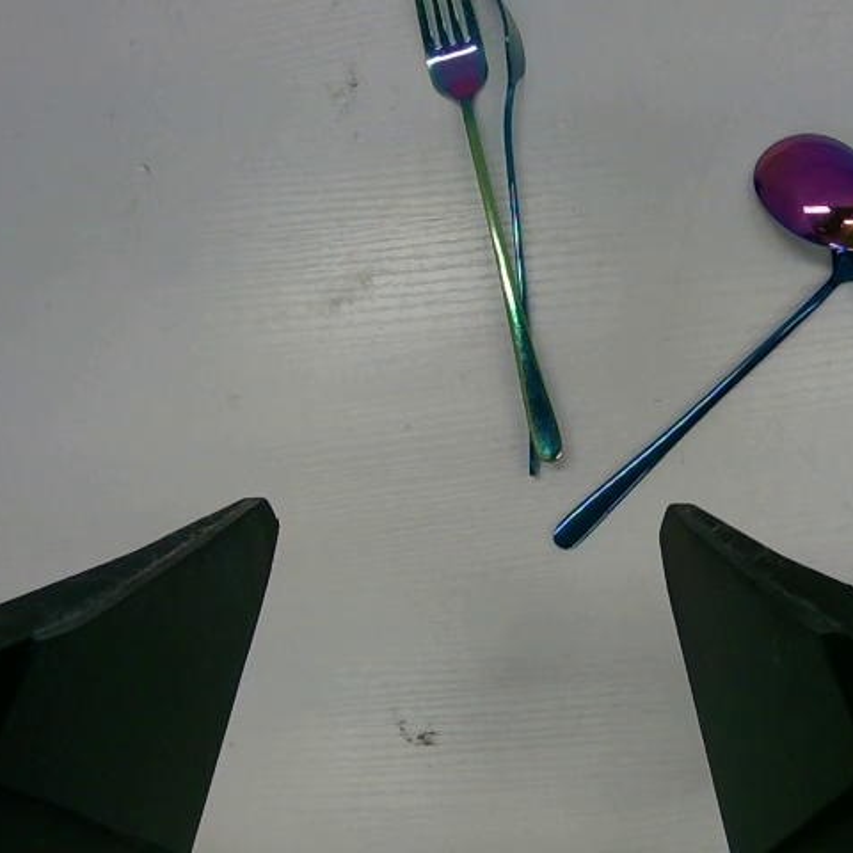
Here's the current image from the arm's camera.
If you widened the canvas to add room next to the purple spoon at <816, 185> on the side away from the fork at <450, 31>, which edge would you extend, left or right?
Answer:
right
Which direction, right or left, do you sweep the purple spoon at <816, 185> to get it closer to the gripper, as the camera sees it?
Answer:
left
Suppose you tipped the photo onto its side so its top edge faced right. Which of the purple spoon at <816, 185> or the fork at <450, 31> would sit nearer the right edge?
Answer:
the fork
